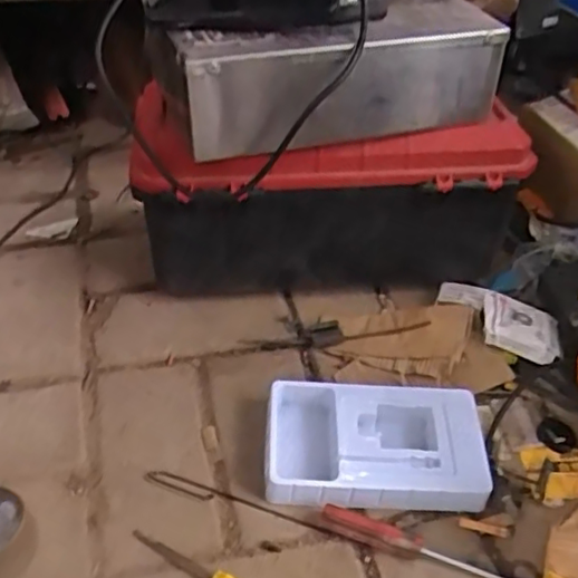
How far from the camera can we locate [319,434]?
586mm

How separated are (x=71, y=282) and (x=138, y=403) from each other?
0.184 meters

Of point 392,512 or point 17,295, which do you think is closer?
point 392,512

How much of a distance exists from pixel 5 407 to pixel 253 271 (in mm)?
257

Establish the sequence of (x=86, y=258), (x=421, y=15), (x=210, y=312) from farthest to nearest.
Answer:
1. (x=86, y=258)
2. (x=210, y=312)
3. (x=421, y=15)

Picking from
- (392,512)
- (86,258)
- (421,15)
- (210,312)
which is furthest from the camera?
(86,258)

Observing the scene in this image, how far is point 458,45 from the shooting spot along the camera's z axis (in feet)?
1.885

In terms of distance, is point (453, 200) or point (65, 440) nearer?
point (65, 440)

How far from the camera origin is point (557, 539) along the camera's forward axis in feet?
1.492

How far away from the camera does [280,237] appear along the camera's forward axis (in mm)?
657

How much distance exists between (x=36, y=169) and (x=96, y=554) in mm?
557

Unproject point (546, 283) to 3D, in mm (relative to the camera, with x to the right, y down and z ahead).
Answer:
(265, -4, 714)

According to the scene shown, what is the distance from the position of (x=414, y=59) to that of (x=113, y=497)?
1.389 ft

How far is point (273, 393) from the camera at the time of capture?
1.926 feet

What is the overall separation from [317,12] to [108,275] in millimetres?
339

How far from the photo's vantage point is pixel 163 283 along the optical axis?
2.240ft

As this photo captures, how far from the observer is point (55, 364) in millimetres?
639

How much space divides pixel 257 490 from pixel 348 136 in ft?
1.002

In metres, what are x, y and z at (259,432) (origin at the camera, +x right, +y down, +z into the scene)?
(-0.026, 0.123, 0.588)

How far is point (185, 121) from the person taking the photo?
1.877 feet

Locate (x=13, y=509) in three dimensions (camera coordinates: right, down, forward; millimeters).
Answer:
(-198, 159, 490)

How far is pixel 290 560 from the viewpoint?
1.668ft

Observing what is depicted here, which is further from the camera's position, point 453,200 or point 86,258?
point 86,258
